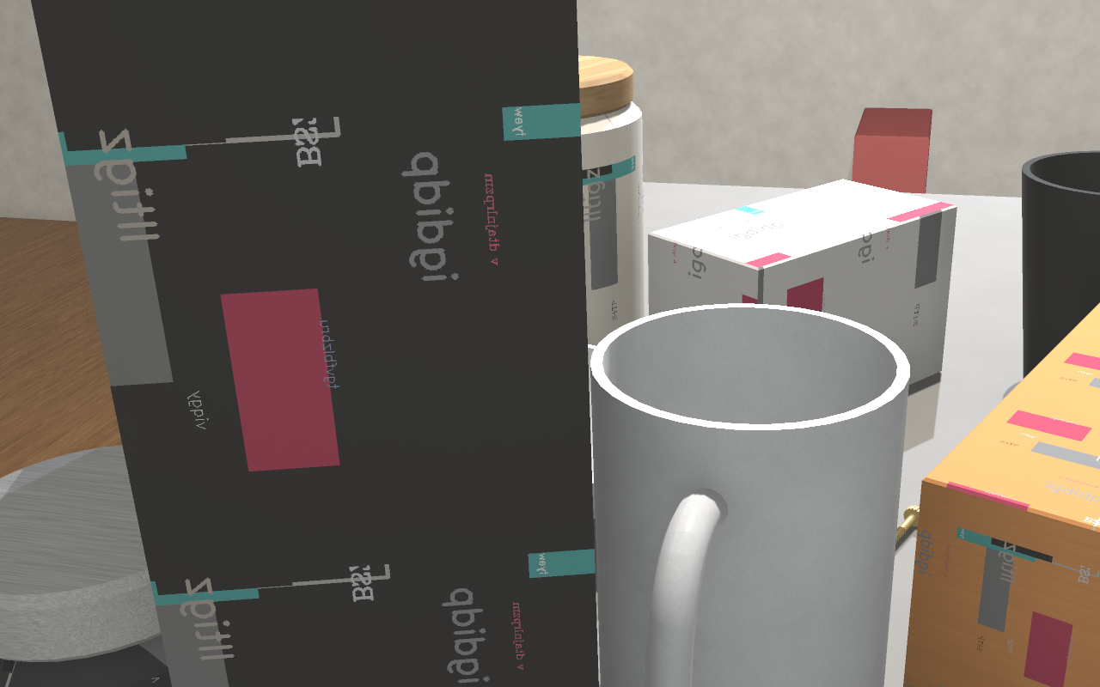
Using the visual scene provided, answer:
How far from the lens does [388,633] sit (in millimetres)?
151

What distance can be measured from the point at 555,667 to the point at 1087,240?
1.222ft

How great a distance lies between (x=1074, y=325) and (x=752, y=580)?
0.870ft

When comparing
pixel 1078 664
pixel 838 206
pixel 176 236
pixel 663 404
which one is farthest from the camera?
pixel 838 206

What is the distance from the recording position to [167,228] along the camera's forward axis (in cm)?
12.9

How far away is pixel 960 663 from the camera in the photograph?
1.046 ft

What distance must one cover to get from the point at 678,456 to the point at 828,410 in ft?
0.252

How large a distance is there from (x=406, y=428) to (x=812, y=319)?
0.201 m

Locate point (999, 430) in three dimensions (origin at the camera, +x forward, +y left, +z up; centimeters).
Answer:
(33.0, -12.6, -2.5)

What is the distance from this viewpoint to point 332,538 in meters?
0.145

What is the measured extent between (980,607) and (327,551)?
220 millimetres

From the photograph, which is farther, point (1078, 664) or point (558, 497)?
point (1078, 664)

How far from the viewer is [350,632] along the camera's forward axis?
0.495 ft

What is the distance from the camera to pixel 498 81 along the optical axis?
0.411ft

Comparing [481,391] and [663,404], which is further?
[663,404]

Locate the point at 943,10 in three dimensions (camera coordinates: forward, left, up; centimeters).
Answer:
(277.1, -92.9, 78.7)

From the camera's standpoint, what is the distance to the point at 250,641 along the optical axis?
0.493 feet

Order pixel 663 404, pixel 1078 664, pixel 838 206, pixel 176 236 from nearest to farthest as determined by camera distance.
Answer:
pixel 176 236 → pixel 1078 664 → pixel 663 404 → pixel 838 206

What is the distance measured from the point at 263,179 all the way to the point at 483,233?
0.025m

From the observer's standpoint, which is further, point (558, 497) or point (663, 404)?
point (663, 404)

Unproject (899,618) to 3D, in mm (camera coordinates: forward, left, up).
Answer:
(369, -110, -87)

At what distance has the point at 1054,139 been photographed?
280.5cm

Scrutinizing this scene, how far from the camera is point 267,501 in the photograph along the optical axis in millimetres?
143
